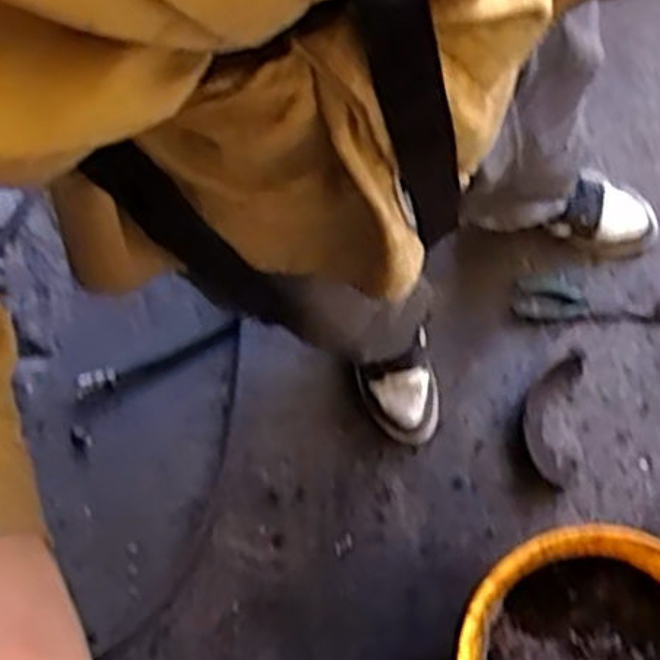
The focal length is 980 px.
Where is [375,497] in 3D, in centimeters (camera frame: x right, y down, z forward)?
(6.5, 24.2, 139.0)

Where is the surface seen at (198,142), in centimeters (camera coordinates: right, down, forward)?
(-6.0, -8.7, 47.2)

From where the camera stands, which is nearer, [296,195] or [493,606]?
[296,195]

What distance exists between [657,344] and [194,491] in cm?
70.0

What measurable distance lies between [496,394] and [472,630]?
0.345m

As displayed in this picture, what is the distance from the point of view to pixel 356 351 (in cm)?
89.9

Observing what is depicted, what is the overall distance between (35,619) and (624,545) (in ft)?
3.595

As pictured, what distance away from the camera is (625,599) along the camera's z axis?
128.5 cm

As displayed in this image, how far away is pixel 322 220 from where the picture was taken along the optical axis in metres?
0.564

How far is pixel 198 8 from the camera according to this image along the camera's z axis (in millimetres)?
301

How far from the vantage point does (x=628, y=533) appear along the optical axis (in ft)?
3.951

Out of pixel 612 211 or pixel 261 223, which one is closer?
pixel 261 223

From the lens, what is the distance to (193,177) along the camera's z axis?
0.486 metres

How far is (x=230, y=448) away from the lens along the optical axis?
1.419 m

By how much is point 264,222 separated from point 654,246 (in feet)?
3.293

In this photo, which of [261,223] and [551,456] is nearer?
[261,223]

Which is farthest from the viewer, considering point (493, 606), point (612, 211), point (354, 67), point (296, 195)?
point (612, 211)

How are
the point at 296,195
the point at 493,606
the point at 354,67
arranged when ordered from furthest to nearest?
the point at 493,606, the point at 296,195, the point at 354,67

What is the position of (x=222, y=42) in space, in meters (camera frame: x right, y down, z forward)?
(-0.035, -0.095, 0.340)

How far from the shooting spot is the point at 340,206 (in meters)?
0.551

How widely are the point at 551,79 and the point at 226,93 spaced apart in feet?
1.105

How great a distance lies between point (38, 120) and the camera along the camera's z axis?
32.2 cm

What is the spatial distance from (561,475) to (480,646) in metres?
0.265
